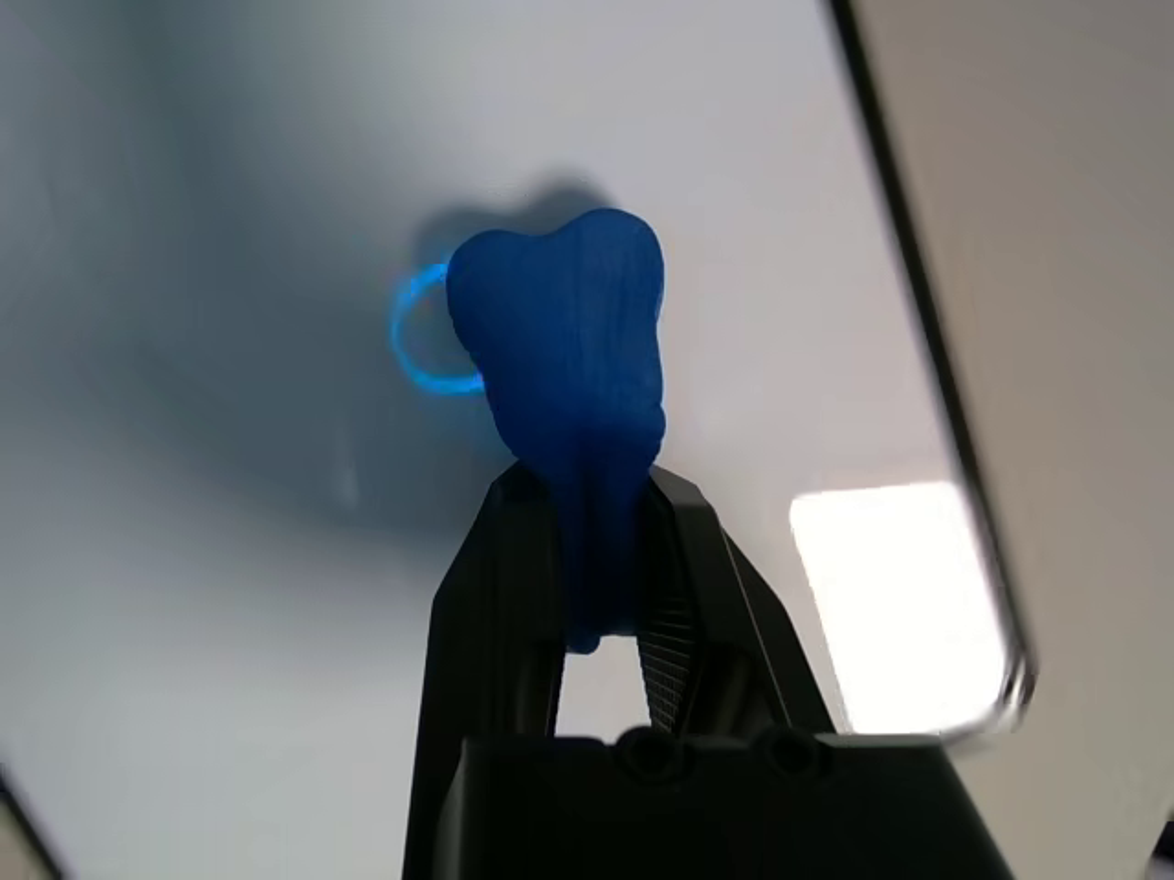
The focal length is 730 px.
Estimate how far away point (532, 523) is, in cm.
10.6
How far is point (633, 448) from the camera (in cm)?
12.6
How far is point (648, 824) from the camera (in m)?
0.060
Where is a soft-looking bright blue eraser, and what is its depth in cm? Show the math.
Location: (556, 310)
Edges: (546, 235), (625, 632)
Size in the image = √((625 - 546)² + (632 - 235)²) = 405 px
Actual size ≈ 7.1 cm
Distance = focal length × actual size / size in the image = 730 × 7.1 / 405 = 12.8 cm
